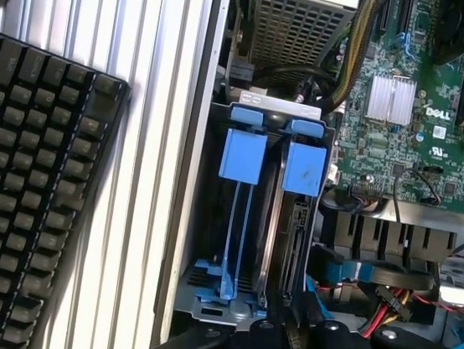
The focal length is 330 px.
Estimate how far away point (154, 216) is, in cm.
32.9
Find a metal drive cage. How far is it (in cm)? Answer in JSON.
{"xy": [196, 303], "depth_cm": 19.4}
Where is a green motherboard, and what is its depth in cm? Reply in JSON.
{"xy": [418, 139], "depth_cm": 32.1}
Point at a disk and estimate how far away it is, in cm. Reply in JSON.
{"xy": [294, 247], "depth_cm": 18.6}
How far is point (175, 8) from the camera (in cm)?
32.2
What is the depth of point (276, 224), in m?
0.186
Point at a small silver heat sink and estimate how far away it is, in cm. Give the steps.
Pixel: (390, 101)
Edge pixels: (387, 121), (395, 76)
Apparent span = √((395 - 387)² + (121 - 76)²) = 46 px
Physical span ≈ 4.5 cm
Distance from the camera = focal length × physical span / apparent span = 330 × 4.5 / 46 = 32.3 cm
